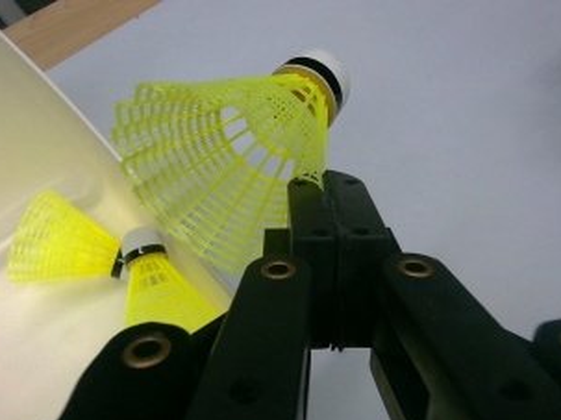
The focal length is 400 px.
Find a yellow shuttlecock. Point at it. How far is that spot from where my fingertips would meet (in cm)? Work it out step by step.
Where the fingertips would meet: pixel (312, 204), depth ~ 10.8 cm
Yellow shuttlecock: pixel (63, 248), depth ~ 25.4 cm
Forward = object depth - fingertip depth = 25.4 - 10.8 = 14.6 cm
Right of the fingertips ~ -15.1 cm
Down from the fingertips ~ 2.1 cm
Total distance = sqrt(forward**2 + right**2 + down**2) = sqrt(14.6**2 + (-15.1)**2 + 2.1**2) = 21.1 cm
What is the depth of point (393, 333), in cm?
7.5
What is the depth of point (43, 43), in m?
0.387
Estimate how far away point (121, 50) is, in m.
0.378
